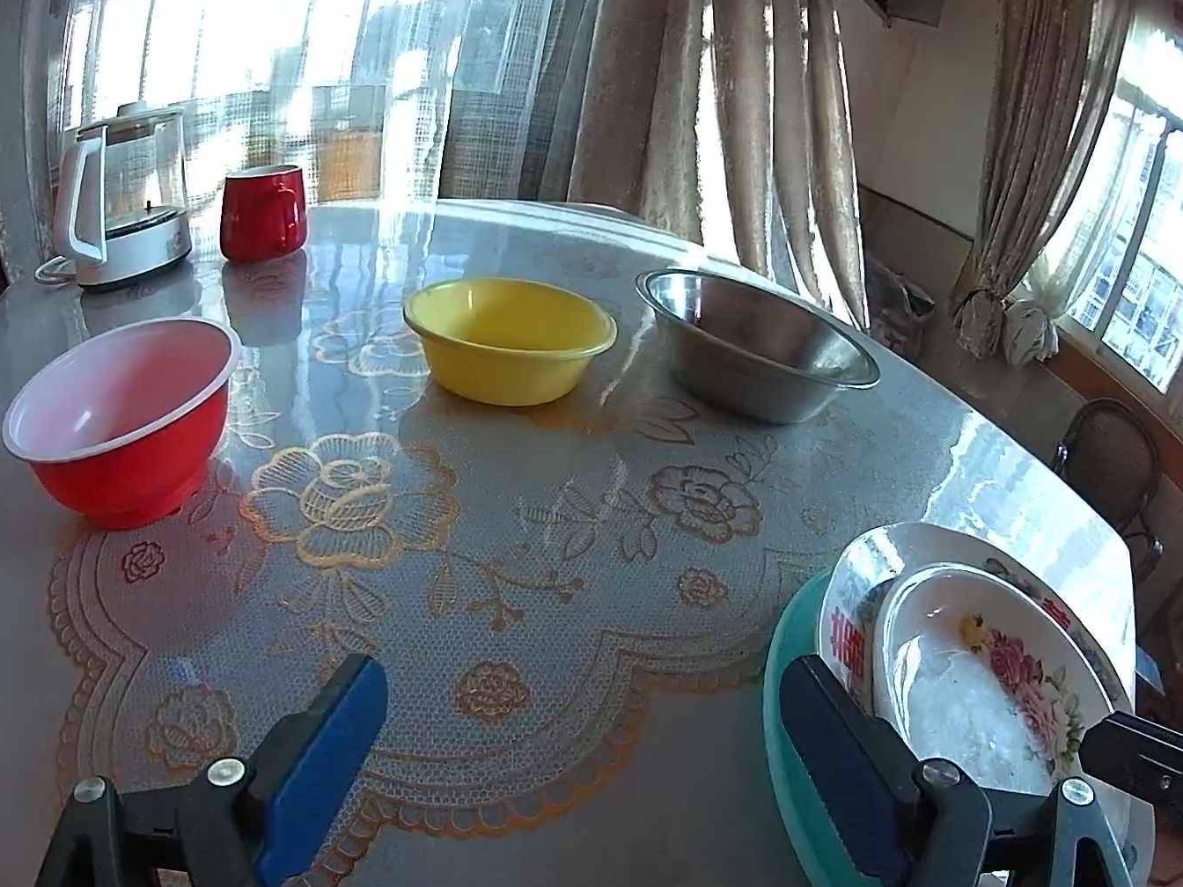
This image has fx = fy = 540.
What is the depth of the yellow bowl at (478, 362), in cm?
26.9
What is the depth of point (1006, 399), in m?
1.632
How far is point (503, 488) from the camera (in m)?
0.232
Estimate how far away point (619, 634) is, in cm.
18.6
